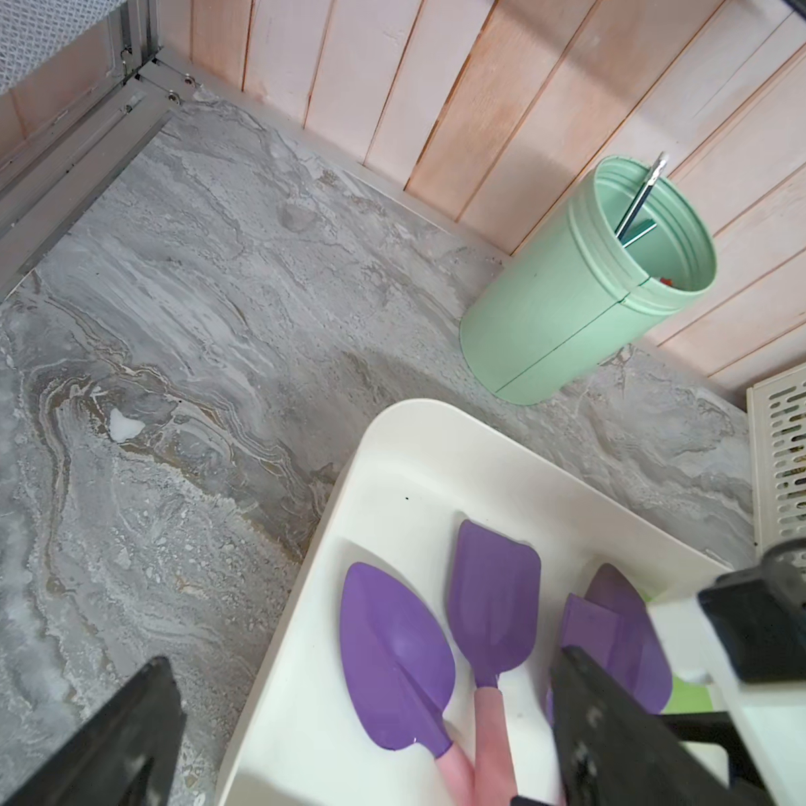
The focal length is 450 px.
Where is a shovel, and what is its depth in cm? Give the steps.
Location: (397, 656)
Endpoints: (350, 695), (455, 677)
Apparent span = √((455 − 350)² + (695 − 677)²) = 107 px
Actual span ≈ 6.6 cm
Depth = focal length × actual span ÷ apparent span = 450 × 6.6 ÷ 107 = 27.8 cm
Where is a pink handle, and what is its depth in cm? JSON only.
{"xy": [496, 779], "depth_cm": 24.5}
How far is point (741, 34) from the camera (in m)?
0.312
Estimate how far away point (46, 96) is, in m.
0.354
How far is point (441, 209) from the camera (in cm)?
46.3
